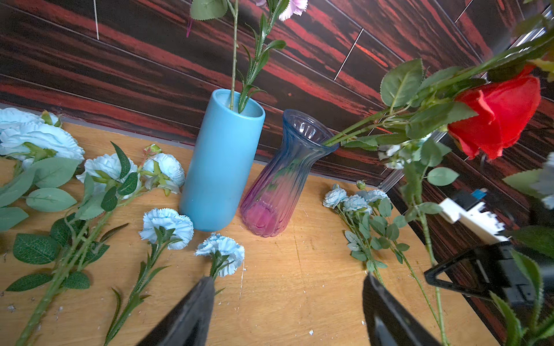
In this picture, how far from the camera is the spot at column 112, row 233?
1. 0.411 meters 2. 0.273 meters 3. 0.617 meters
2.

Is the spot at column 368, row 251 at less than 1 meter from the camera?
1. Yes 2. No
1.

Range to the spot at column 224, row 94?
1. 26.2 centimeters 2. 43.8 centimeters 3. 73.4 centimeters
1.

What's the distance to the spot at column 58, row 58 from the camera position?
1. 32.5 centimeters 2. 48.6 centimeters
1.

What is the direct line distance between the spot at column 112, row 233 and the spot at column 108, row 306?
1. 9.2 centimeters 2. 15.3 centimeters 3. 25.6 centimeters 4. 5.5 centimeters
1.

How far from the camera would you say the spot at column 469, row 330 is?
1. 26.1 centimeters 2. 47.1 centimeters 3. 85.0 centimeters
2.

